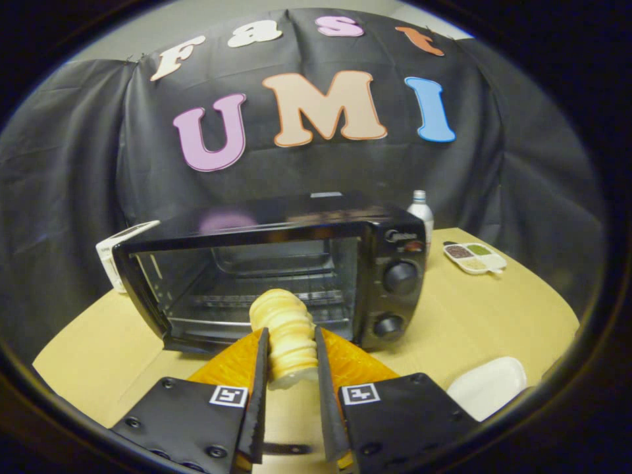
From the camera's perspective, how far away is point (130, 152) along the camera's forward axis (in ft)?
1.924

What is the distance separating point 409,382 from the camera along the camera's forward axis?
6.1 centimetres

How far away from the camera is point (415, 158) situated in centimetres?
60.8

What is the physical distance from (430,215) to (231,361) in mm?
458

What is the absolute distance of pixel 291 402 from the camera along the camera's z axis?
180mm

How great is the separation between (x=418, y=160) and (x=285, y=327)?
27.43 inches

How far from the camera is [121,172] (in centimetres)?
61.1

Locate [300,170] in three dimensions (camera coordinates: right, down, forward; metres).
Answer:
(-0.043, -0.234, 0.628)

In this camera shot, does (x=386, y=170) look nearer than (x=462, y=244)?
No

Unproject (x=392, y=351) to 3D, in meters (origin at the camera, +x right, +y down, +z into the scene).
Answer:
(0.114, 0.182, 0.250)

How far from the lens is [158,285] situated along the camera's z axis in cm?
22.3

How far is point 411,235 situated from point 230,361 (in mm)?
173

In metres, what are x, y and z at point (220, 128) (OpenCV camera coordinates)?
(-0.301, -0.421, 0.577)

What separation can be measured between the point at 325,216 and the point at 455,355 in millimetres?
288

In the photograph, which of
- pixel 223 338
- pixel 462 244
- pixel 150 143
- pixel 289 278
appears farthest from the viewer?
pixel 150 143

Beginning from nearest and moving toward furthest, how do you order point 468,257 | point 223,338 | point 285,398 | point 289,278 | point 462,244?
point 285,398 → point 223,338 → point 289,278 → point 468,257 → point 462,244

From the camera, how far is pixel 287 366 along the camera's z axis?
10.0 centimetres

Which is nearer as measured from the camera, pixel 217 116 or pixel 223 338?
pixel 223 338

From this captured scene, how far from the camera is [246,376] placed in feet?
0.244

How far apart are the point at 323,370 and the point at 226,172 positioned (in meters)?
0.707

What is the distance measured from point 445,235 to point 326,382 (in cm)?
70.6

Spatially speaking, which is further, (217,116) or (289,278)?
(217,116)

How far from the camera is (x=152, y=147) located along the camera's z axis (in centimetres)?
59.6
